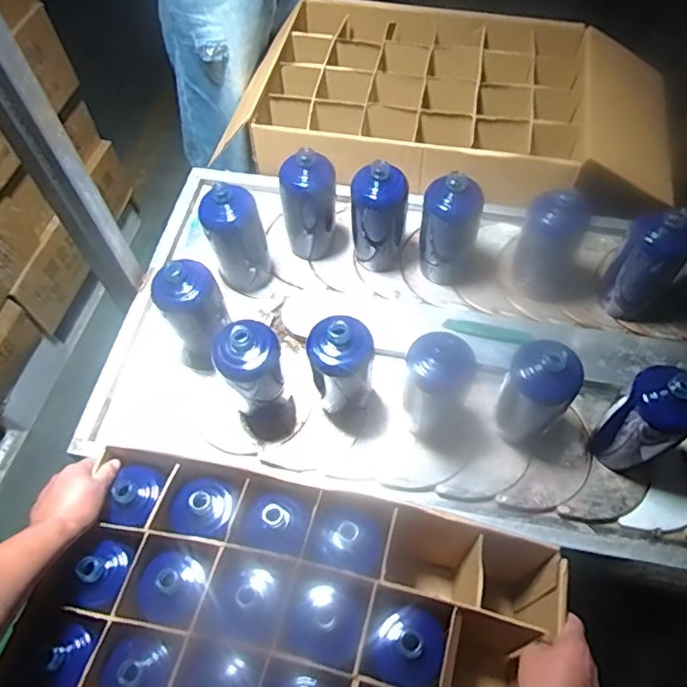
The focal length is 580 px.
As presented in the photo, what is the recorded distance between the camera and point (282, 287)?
3.009 feet

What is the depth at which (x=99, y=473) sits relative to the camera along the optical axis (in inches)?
26.64

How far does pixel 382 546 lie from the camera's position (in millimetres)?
625

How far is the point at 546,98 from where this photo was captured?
3.235 feet

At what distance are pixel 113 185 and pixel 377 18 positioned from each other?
2.882 ft

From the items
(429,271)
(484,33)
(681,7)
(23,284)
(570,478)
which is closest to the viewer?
(570,478)

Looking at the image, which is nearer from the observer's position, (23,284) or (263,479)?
(263,479)

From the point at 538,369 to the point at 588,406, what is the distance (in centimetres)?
18.2

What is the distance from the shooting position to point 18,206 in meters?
1.31

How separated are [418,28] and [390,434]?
78.1cm

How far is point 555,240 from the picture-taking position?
0.78m

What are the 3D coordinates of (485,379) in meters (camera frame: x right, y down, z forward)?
(0.197, 0.050, 0.803)

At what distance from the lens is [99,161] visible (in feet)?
5.09

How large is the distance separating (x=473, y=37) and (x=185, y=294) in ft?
2.43

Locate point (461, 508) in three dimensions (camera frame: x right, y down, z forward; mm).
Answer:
(150, 210, 740)

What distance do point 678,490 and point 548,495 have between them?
0.573 ft

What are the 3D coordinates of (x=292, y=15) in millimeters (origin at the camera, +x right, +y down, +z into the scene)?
(-100, -639, 1130)

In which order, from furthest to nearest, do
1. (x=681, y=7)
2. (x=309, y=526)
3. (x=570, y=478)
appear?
(x=681, y=7) → (x=570, y=478) → (x=309, y=526)

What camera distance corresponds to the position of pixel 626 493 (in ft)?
2.41

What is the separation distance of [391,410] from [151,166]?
1.59 m

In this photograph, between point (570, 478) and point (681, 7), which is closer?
point (570, 478)

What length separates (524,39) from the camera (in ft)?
3.38

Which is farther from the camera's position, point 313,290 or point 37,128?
point 313,290
